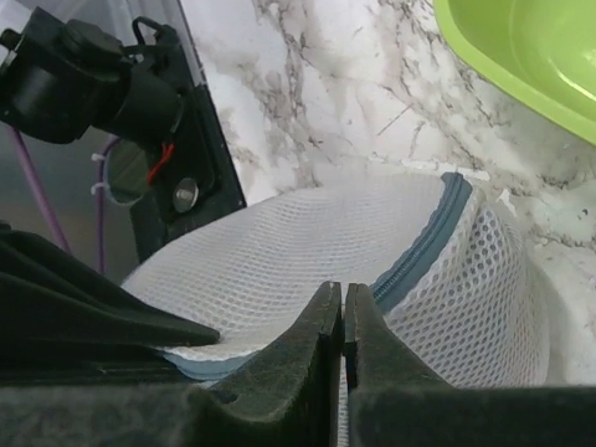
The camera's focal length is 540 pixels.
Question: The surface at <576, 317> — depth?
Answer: 261 mm

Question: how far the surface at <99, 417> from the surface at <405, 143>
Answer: 331 mm

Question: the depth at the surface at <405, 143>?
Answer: 349 mm

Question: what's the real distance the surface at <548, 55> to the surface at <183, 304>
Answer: 241 mm

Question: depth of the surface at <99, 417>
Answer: 35 mm

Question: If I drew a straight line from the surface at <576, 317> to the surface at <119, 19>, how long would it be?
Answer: 554 mm

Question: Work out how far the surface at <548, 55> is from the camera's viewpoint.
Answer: 294 mm

